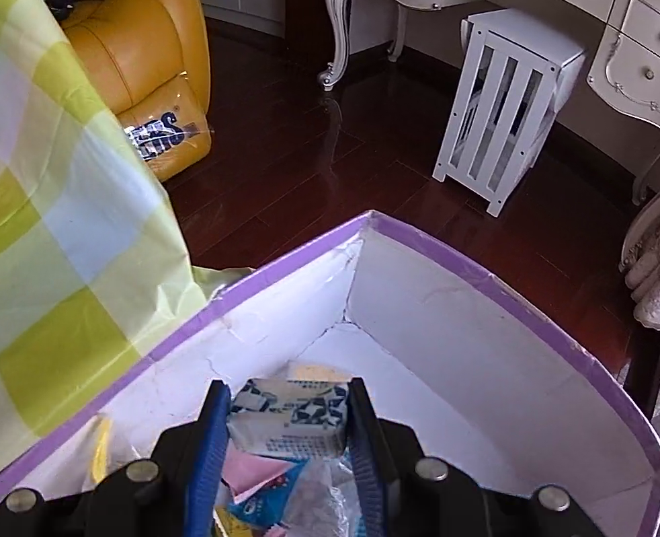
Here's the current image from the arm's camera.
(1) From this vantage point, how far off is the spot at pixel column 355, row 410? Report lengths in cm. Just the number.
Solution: 10.2
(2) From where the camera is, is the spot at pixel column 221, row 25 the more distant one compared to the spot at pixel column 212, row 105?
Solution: yep
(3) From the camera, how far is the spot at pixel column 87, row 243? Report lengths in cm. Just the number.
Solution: 16.6
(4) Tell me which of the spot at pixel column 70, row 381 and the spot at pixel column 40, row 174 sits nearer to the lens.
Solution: spot at pixel column 70, row 381
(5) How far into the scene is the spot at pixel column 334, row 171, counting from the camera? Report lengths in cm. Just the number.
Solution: 114.9
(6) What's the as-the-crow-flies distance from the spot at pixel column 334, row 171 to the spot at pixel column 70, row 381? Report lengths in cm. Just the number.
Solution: 107.0
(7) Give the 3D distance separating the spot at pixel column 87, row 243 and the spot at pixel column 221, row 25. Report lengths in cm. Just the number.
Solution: 206.0
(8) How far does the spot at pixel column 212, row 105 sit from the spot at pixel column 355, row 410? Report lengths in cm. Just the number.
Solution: 141.7
